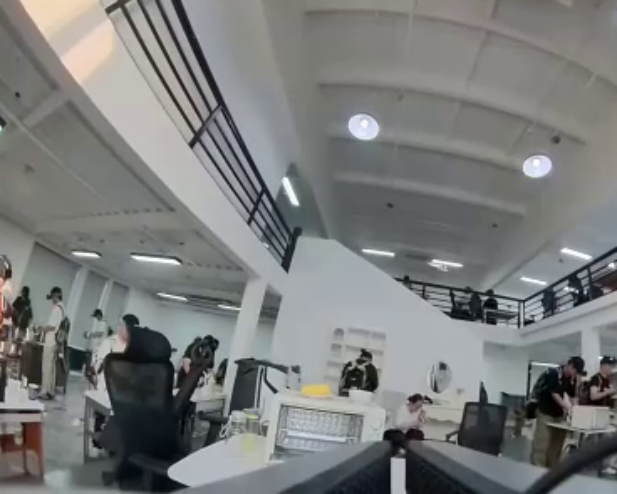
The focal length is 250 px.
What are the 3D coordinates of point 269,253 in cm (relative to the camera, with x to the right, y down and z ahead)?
(-66.1, 10.5, 446.0)

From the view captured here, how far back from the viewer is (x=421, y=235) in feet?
25.478

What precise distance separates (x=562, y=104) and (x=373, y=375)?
6.145m

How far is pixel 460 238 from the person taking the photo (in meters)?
7.202

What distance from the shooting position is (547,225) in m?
4.590

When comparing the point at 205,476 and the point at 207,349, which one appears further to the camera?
the point at 207,349

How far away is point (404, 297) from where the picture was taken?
445.0 cm

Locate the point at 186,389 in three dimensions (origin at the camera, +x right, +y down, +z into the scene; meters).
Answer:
(-0.861, 0.872, 1.528)

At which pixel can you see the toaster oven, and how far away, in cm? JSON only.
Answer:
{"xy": [321, 426], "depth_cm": 97.4}

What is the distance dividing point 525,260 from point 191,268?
8.329 meters

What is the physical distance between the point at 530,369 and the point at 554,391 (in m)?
4.204

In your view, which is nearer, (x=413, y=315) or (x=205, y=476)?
(x=205, y=476)

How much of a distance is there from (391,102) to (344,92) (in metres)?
0.984

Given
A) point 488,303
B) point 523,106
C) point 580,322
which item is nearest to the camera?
point 580,322

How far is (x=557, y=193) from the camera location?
4278 mm

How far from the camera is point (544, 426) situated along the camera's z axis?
1655 millimetres

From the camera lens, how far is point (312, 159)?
5.830 metres

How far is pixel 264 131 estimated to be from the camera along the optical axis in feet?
14.679
